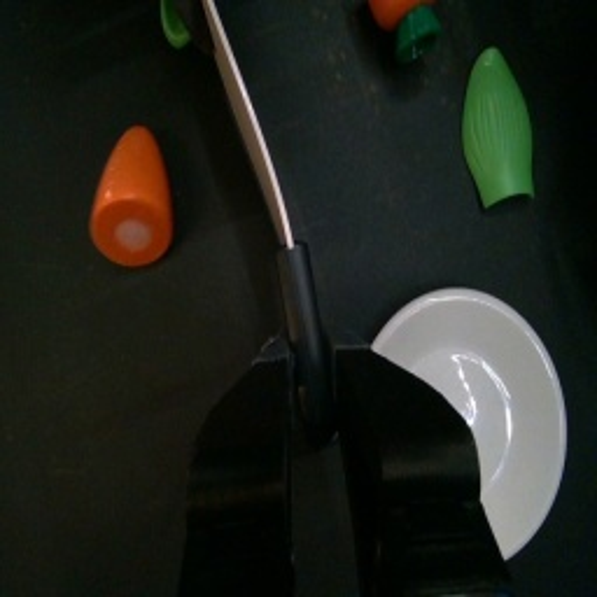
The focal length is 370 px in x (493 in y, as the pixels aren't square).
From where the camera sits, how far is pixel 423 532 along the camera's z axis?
68 mm

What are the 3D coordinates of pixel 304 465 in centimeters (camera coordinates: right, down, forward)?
(0.3, 6.3, 18.5)

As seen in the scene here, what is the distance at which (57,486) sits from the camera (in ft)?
0.644

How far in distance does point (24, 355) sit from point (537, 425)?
10.42 inches

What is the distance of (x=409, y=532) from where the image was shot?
0.069 metres

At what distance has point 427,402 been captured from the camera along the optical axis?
3.28 inches

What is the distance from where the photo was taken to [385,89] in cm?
18.8

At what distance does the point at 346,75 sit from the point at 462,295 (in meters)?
0.102

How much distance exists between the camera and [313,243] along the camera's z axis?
18.5cm

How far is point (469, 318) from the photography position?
0.554ft

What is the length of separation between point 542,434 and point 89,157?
255 millimetres

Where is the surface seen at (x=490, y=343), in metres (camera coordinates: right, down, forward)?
(0.090, 0.016, 0.170)

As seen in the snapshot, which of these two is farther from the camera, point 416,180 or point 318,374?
point 416,180

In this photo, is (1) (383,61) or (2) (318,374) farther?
(1) (383,61)

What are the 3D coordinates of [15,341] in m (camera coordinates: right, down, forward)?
(-0.157, 0.018, 0.201)

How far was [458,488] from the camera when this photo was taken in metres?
0.072

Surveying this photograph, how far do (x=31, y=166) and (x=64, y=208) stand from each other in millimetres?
27

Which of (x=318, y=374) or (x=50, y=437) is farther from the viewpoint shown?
(x=50, y=437)

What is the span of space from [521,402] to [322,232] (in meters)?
0.111

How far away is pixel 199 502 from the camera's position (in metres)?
0.071
